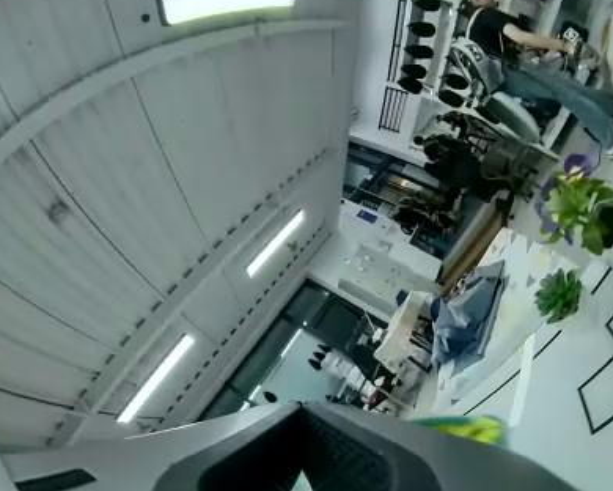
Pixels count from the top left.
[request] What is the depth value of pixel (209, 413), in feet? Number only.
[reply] 11.0
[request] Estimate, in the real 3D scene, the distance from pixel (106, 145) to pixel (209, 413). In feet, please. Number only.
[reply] 13.7
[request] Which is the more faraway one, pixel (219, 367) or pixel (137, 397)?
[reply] pixel (219, 367)
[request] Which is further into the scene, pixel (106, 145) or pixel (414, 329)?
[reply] pixel (414, 329)
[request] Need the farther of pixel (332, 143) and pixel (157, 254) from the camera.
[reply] pixel (332, 143)
